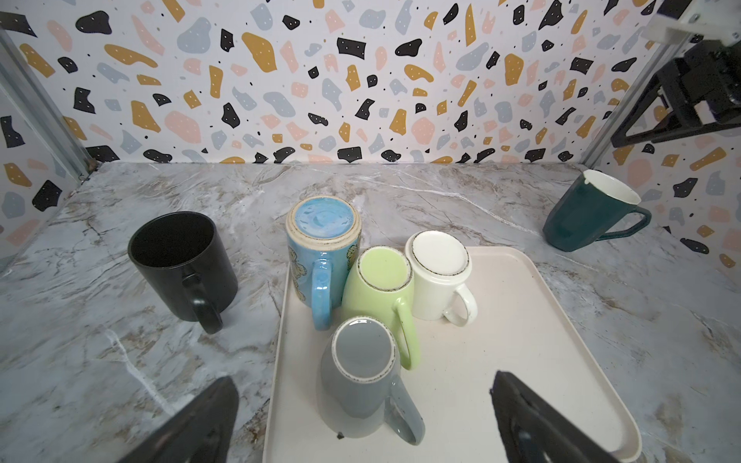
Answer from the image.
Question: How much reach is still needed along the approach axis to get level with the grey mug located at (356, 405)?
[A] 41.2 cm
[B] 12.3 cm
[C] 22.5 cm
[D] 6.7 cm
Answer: D

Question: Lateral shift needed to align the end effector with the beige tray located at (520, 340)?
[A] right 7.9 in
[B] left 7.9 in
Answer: A

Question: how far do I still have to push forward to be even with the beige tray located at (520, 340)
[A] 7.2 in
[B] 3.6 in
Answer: A

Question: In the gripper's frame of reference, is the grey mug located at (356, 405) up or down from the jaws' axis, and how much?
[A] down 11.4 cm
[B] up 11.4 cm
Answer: A

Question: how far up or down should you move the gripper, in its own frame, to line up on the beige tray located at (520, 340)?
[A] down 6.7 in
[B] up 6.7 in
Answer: A

